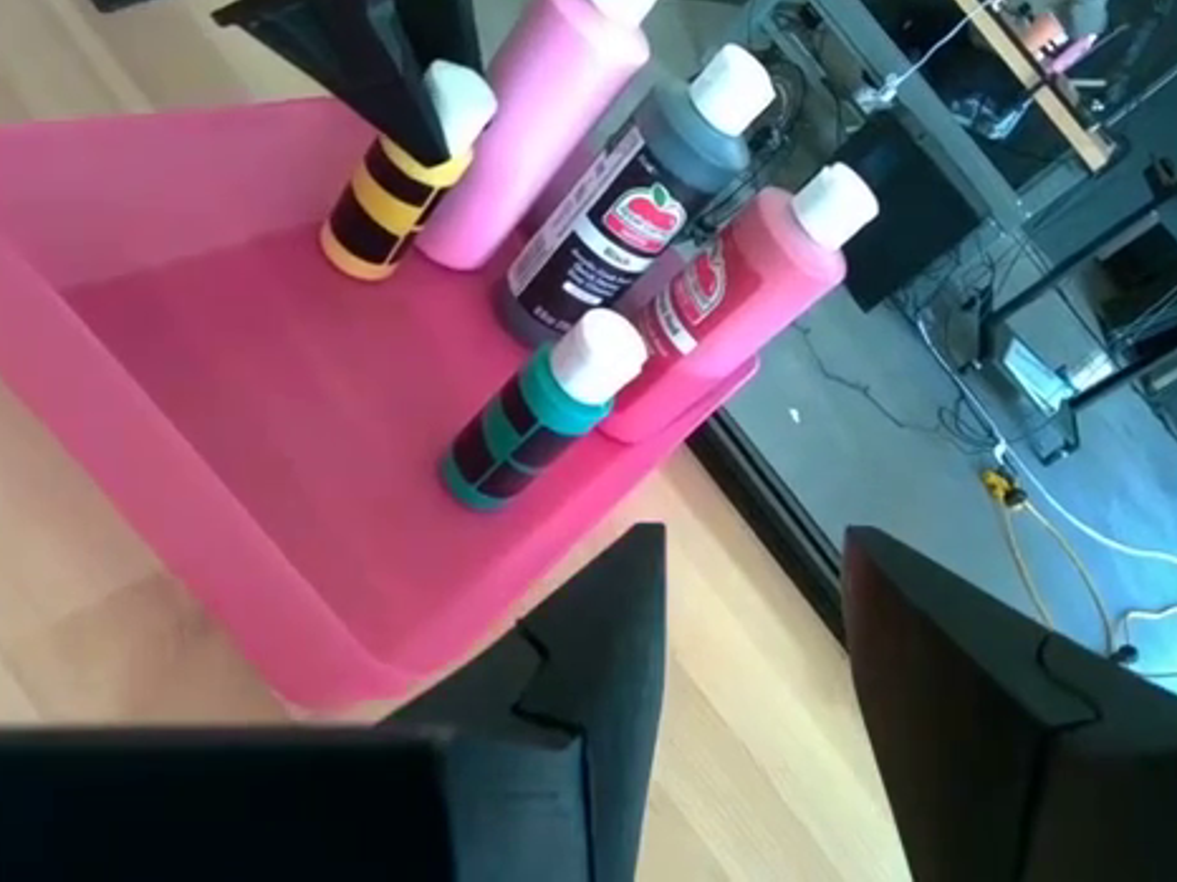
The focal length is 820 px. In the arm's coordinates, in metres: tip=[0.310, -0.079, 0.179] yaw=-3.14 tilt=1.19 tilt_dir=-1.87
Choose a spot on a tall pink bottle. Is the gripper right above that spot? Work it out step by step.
Tall pink bottle: pixel (771, 264)
Spot straight below the gripper: (296, 865)
Offset right in the image ≈ 0.084 m
Offset up in the image ≈ 0.206 m
Image right, in the arm's axes = (cos(yaw), sin(yaw)) = (cos(-3.14), sin(-3.14)) = (-1.000, -0.002)
Image up, in the arm's axes = (-sin(yaw), cos(yaw)) = (0.002, -1.000)
Move = offset right · image right + offset up · image up = 0.084 · (-1.000, -0.002) + 0.206 · (0.002, -1.000) = (-0.084, -0.206) m
Goal = tip + move = (0.310, -0.079) + (-0.084, -0.206) = (0.226, -0.285) m
Length of the move = √((-0.084)² + (-0.206)²) = 0.222 m
Lined up (within 0.02 m)? 0.222 ≥ 0.02, so no
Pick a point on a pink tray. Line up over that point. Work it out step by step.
Pink tray: pixel (253, 387)
Spot straight below the gripper: (296, 865)
Offset right in the image ≈ -0.063 m
Offset up in the image ≈ 0.147 m
Image right, in the arm's axes = (cos(yaw), sin(yaw)) = (cos(-3.14), sin(-3.14)) = (-1.000, -0.002)
Image up, in the arm's axes = (-sin(yaw), cos(yaw)) = (0.002, -1.000)
Move = offset right · image right + offset up · image up = -0.063 · (-1.000, -0.002) + 0.147 · (0.002, -1.000) = (0.063, -0.147) m
Goal = tip + move = (0.310, -0.079) + (0.063, -0.147) = (0.373, -0.226) m
Length of the move = √(0.063² + (-0.147)²) = 0.160 m
Lined up to begin with (within 0.02 m)? 0.160 ≥ 0.02, so no
